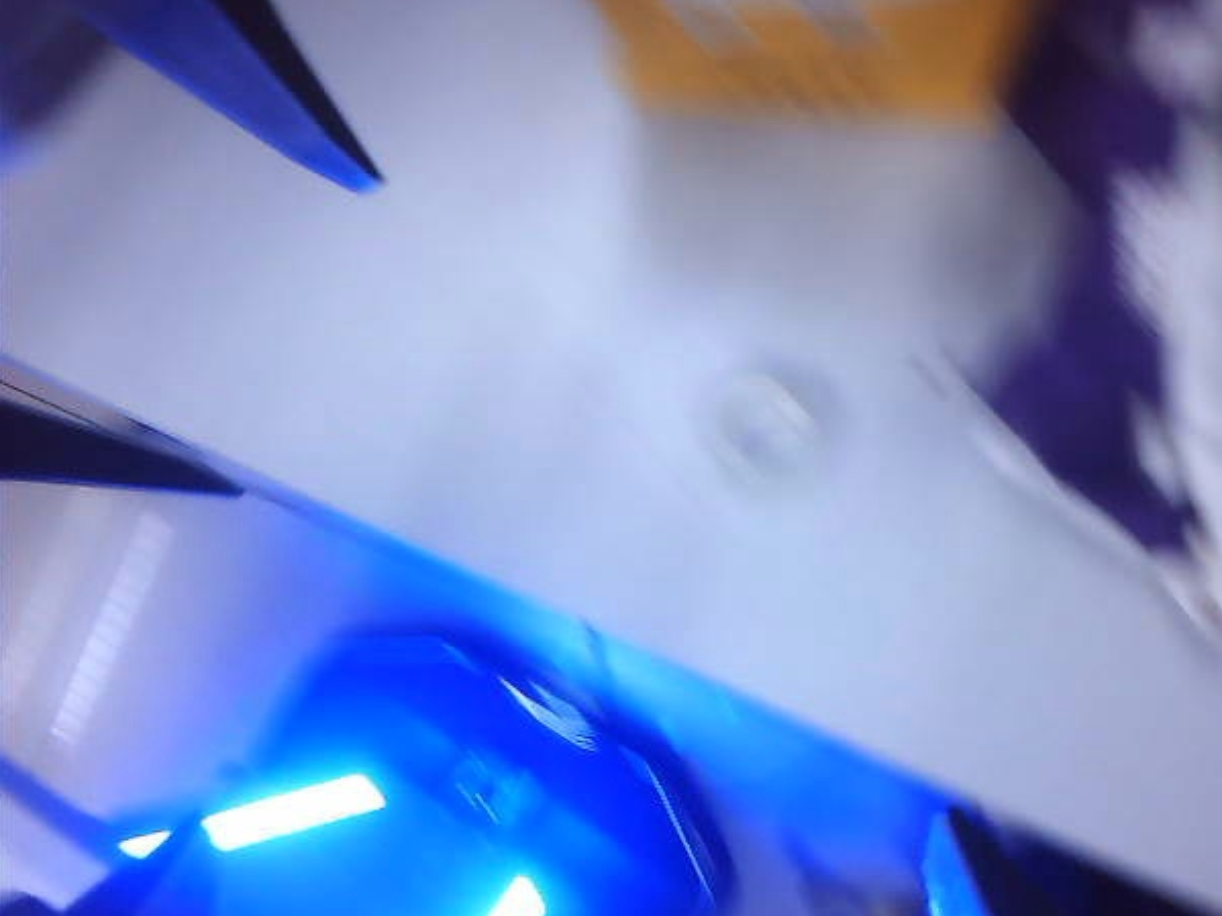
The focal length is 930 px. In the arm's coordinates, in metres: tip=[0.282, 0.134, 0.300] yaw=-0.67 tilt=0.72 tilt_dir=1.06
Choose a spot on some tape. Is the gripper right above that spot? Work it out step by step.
Tape: pixel (764, 421)
Spot straight below the gripper: (745, 668)
Gap right in the picture ≈ 0.006 m
Gap up in the picture ≈ 0.098 m
Picture right, in the arm's axes = (cos(yaw), sin(yaw)) = (cos(-0.67), sin(-0.67)) = (0.784, -0.621)
Picture up, in the arm's axes = (-sin(yaw), cos(yaw)) = (0.621, 0.784)
Move = gap right · picture right + gap up · picture up = 0.006 · (0.784, -0.621) + 0.098 · (0.621, 0.784) = (0.066, 0.073) m
New position = tip + move = (0.282, 0.134) + (0.066, 0.073) = (0.348, 0.207) m
Length of the move = √(0.066² + 0.073²) = 0.098 m
Lined up (within 0.02 m)? 0.098 ≥ 0.02, so no
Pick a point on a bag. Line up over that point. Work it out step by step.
Bag: pixel (815, 41)
Spot straight below the gripper: (745, 668)
Gap right in the picture ≈ 0.027 m
Gap up in the picture ≈ 0.218 m
Picture right, in the arm's axes = (cos(yaw), sin(yaw)) = (cos(-0.67), sin(-0.67)) = (0.784, -0.621)
Picture up, in the arm's axes = (-sin(yaw), cos(yaw)) = (0.621, 0.784)
Move = gap right · picture right + gap up · picture up = 0.027 · (0.784, -0.621) + 0.218 · (0.621, 0.784) = (0.157, 0.154) m
New position = tip + move = (0.282, 0.134) + (0.157, 0.154) = (0.439, 0.288) m
Length of the move = √(0.157² + 0.154²) = 0.220 m
Lined up to begin with (within 0.02 m)? 0.220 ≥ 0.02, so no
